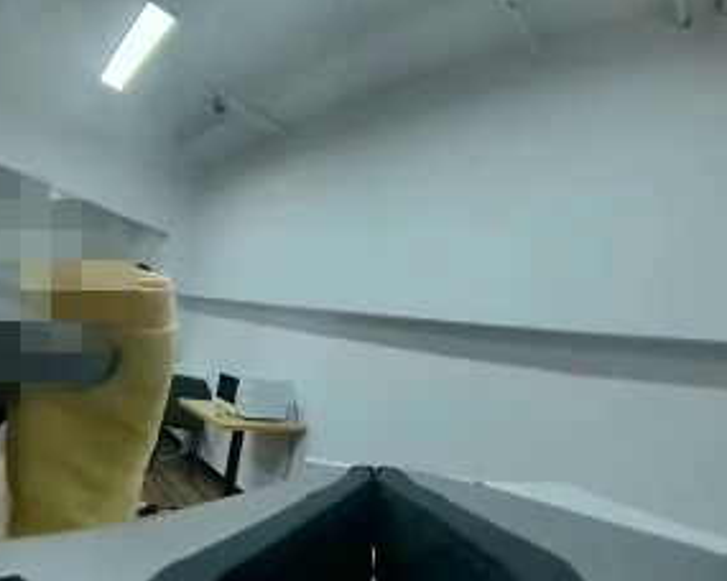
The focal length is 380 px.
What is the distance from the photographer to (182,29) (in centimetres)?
240.2

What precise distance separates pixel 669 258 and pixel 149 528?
5.378ft

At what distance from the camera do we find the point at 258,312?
295.7cm

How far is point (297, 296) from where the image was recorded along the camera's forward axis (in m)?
2.481

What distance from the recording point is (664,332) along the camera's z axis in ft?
3.786

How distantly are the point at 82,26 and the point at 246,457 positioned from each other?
3.701m

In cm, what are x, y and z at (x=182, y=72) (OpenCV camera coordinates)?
(-156.3, -185.5, 285.0)

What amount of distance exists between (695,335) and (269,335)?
2535 millimetres

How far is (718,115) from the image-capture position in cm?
113.9

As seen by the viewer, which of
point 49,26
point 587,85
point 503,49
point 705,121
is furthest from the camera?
point 49,26

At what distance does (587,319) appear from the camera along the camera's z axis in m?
1.348

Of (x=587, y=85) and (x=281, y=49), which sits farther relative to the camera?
(x=281, y=49)

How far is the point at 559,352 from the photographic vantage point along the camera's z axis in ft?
4.933

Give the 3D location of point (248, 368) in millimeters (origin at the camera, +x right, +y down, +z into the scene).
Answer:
(-882, 601, 2873)

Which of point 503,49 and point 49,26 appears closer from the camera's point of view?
point 503,49

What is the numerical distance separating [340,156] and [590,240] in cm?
176.9

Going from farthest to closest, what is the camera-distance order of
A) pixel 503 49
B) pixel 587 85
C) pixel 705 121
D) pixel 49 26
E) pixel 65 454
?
1. pixel 49 26
2. pixel 503 49
3. pixel 587 85
4. pixel 705 121
5. pixel 65 454

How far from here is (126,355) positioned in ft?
0.556

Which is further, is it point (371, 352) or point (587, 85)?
point (371, 352)

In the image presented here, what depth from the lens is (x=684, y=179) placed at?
3.951 ft

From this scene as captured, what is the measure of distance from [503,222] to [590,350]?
2.231 ft

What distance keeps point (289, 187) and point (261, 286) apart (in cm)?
80.6

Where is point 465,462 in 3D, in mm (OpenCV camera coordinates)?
(461, 789, 1643)
